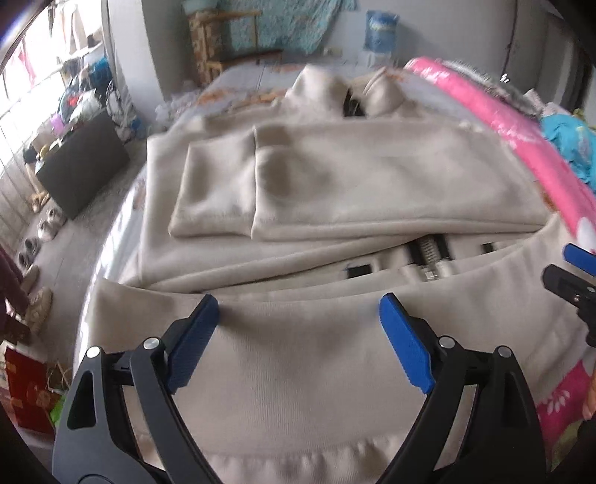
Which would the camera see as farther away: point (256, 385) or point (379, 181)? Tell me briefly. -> That's point (379, 181).
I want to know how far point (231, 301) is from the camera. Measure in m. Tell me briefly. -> Looks like 0.122 meters.
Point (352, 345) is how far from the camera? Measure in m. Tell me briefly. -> That's 0.109 meters.
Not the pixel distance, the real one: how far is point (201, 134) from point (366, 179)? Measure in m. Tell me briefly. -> roughly 0.177 meters
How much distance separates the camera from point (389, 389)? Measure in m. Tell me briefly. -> About 0.094 meters.
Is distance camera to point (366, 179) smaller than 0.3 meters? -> yes
